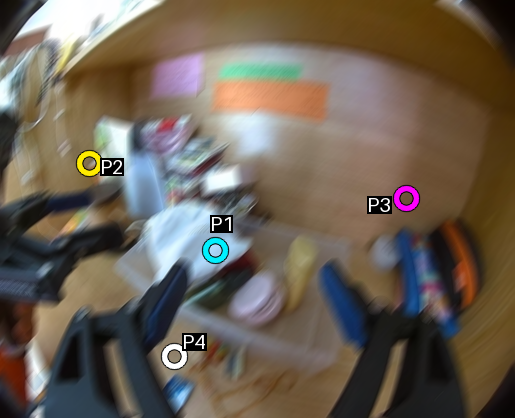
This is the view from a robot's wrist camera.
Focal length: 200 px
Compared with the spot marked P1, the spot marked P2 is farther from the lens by 0.126 meters.
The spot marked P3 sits 0.275 meters from the camera.
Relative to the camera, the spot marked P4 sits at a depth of 0.174 meters.
